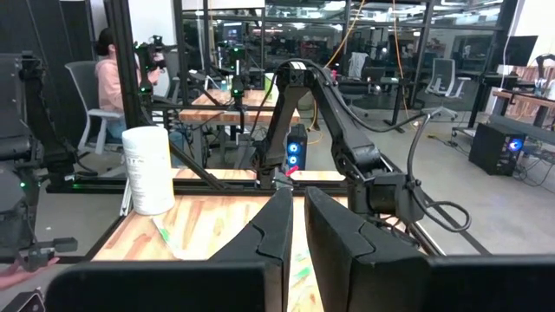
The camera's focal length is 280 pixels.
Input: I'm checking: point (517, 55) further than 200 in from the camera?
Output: no
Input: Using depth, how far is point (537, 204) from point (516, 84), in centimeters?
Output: about 165.3 cm
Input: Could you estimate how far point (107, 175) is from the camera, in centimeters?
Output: about 89.7 cm
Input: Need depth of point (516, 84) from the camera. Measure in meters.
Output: about 3.240 m
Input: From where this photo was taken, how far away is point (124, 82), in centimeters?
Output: about 71.1 cm
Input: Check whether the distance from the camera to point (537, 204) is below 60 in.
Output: no
